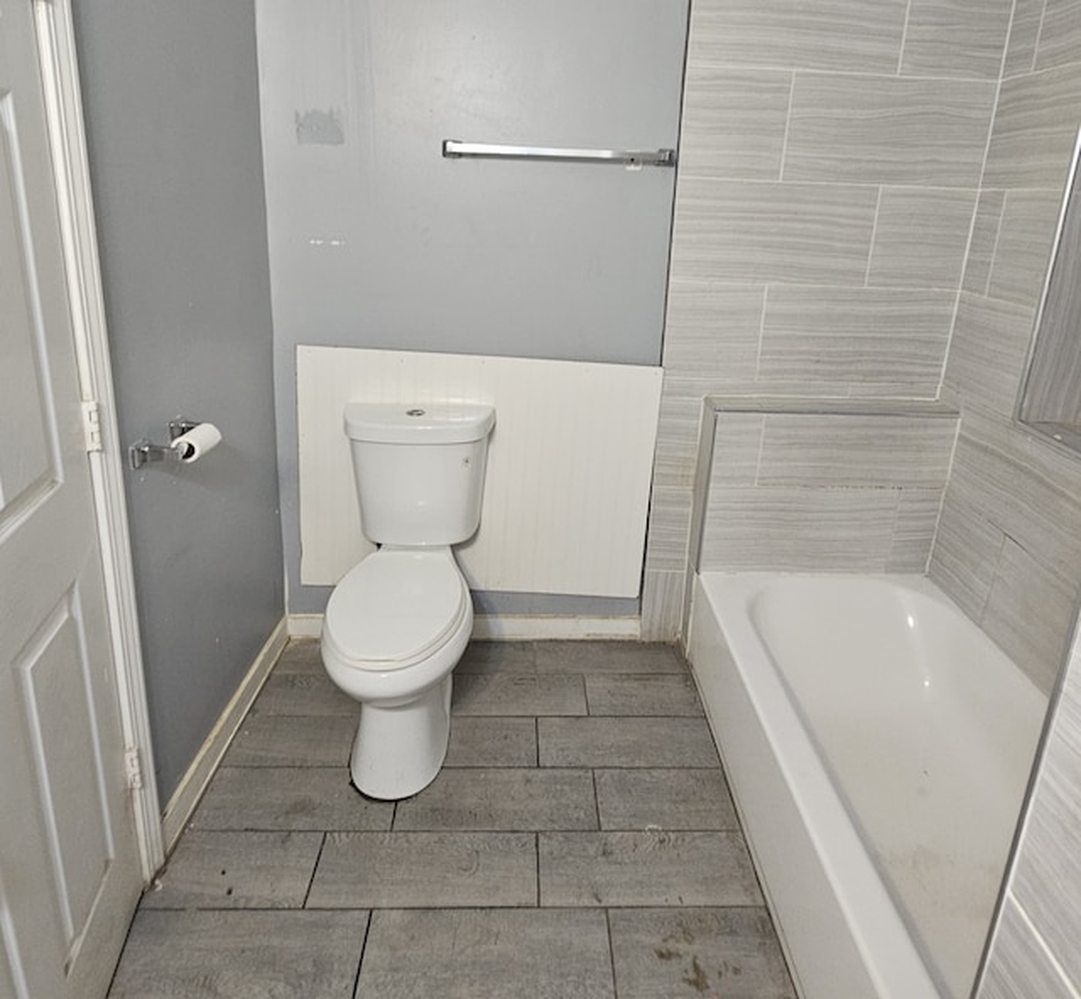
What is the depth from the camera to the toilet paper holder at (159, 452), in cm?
162.2
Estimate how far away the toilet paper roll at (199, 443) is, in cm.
166.4
